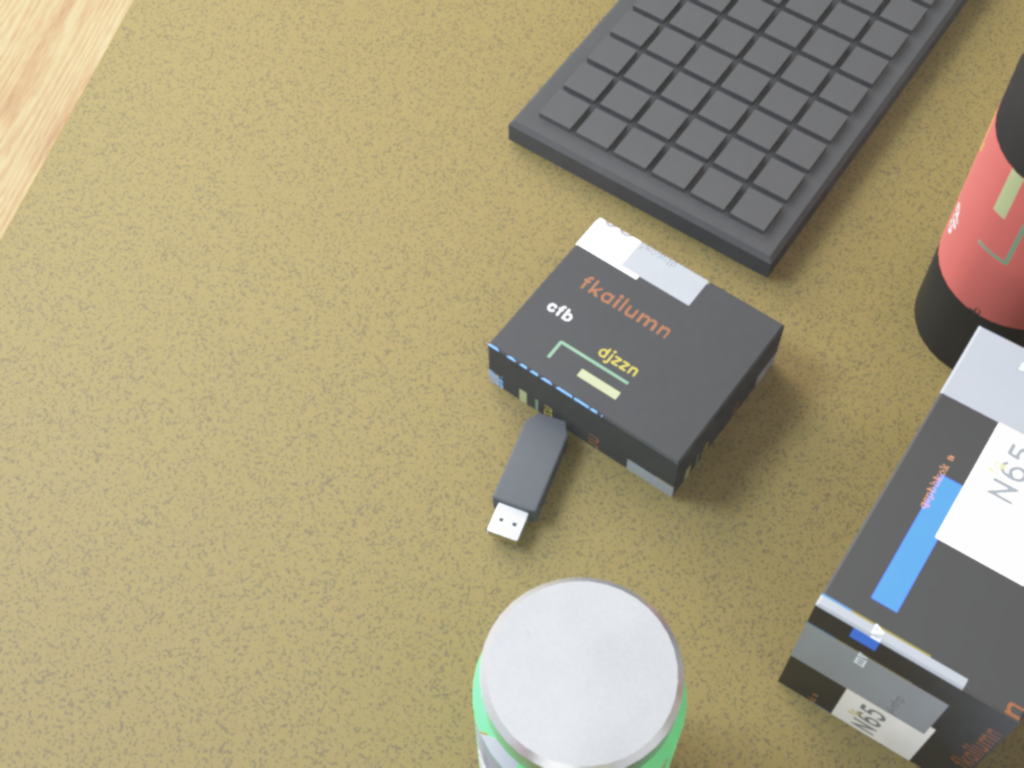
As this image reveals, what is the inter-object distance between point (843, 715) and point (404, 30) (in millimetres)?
365

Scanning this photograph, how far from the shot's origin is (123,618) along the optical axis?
0.519 metres

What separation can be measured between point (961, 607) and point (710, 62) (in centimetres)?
28.8

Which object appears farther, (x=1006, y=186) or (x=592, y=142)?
(x=592, y=142)

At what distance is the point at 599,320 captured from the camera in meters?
0.547

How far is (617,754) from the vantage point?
386 millimetres

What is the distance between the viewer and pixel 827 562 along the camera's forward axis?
528 mm

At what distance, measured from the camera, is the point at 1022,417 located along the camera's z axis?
0.471m

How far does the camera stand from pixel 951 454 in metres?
0.464

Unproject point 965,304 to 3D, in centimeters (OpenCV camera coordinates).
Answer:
(17.1, -3.0, 53.6)

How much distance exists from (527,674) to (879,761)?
162 mm

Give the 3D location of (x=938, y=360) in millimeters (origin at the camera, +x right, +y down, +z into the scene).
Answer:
(171, -9, 571)

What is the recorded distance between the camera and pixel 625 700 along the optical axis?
15.47 inches

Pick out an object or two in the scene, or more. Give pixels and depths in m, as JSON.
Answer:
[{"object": "jar", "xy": [579, 681], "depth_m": 0.396}, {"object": "plug", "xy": [528, 476], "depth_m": 0.535}]

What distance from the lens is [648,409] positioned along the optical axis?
0.528 m

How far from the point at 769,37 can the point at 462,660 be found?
0.313m

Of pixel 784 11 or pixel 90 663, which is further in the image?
pixel 784 11

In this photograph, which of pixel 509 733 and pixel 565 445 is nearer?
pixel 509 733
